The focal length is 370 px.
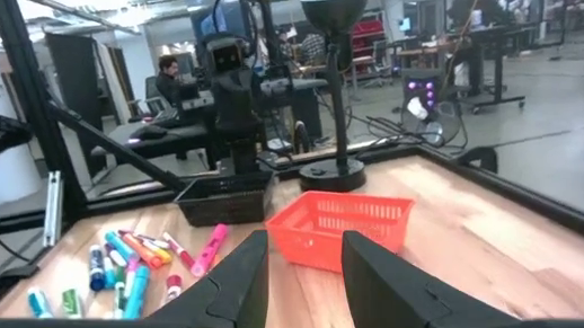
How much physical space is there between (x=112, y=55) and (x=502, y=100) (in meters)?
4.25

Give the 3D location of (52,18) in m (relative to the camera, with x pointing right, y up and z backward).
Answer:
(-2.666, 1.617, -3.950)

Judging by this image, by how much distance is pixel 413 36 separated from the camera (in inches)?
173.56

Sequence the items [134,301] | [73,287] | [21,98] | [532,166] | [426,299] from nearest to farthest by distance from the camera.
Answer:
[426,299], [134,301], [73,287], [21,98], [532,166]

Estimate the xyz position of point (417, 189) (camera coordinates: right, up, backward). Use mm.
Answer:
(208, -44, -622)

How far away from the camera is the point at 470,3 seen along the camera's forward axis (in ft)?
13.92

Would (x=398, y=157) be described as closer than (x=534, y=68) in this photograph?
Yes

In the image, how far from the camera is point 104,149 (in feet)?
2.31

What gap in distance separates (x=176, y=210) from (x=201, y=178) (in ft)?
0.25

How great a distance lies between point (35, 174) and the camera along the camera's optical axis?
11.827 feet

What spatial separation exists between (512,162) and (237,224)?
115.03 inches

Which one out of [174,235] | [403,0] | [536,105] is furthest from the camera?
[403,0]

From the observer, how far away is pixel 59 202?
0.65 m

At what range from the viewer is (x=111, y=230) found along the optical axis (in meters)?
0.63

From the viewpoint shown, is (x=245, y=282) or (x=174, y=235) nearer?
(x=245, y=282)

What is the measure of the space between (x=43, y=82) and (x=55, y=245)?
297 millimetres

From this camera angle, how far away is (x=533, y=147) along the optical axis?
3138 mm

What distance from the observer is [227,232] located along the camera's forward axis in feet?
1.83

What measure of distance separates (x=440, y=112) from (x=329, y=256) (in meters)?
3.46

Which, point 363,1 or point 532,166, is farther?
point 532,166

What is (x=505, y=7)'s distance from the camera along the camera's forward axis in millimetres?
4249

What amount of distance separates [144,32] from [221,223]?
4.33m

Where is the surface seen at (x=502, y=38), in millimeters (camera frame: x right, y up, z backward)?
(2351, 1399, -4285)
